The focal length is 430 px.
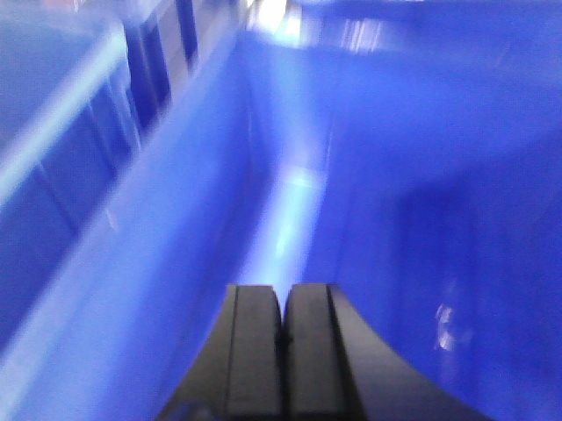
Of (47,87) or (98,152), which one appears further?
(47,87)

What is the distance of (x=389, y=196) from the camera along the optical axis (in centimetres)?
49.0

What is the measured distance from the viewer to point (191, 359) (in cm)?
38.5

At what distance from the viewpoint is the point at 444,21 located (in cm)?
47.5

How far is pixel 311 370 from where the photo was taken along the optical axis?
0.084 metres

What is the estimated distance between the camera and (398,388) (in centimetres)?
7.1

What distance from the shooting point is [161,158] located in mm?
290

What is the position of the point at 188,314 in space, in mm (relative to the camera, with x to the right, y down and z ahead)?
(-80, 103, 381)

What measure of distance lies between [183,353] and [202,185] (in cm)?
14.3

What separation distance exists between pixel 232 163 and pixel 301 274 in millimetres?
132

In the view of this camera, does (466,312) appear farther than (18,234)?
Yes

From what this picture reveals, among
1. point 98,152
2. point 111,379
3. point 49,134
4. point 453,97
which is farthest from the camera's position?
point 453,97

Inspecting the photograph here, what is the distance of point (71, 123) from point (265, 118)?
0.196 meters

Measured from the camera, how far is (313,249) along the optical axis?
1.457ft

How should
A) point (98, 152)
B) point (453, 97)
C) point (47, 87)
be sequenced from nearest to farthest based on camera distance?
point (98, 152) < point (453, 97) < point (47, 87)

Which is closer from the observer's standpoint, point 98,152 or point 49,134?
point 49,134

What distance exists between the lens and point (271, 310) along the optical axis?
3.91 inches

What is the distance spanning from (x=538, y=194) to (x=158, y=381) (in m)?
0.395

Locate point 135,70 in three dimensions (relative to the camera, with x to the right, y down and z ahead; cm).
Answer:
(-13.9, -12.1, 42.2)

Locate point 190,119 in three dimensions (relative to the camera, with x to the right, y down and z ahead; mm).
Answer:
(-67, -57, 322)

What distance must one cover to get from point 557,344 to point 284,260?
24.5cm

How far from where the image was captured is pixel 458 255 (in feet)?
1.455

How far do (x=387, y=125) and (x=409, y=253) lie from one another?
131 mm
